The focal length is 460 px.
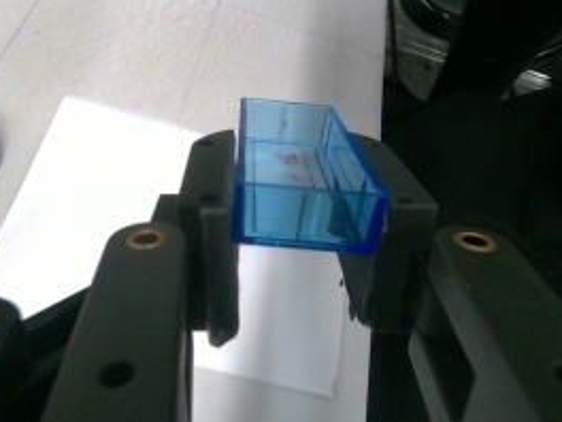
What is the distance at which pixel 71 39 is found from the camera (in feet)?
0.769

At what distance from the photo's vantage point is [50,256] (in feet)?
0.594

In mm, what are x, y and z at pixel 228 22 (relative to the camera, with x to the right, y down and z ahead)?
(-31, -111, 271)

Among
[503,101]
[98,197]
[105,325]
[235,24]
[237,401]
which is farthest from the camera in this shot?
[503,101]

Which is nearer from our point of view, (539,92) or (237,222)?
(237,222)

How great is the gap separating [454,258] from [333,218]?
23mm

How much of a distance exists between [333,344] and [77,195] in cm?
12.7

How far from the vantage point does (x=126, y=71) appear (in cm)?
23.5

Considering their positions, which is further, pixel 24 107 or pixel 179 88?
pixel 179 88

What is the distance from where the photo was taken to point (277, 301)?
0.199 m

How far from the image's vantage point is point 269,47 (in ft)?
0.887

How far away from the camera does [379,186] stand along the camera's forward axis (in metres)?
0.090

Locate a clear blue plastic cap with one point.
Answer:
(303, 177)

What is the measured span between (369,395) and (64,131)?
17.9 centimetres

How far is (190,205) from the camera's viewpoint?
0.086 metres

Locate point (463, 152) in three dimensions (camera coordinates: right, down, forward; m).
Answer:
(0.108, -0.035, 0.283)

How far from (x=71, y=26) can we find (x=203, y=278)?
0.690ft

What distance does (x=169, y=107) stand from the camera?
0.758 ft
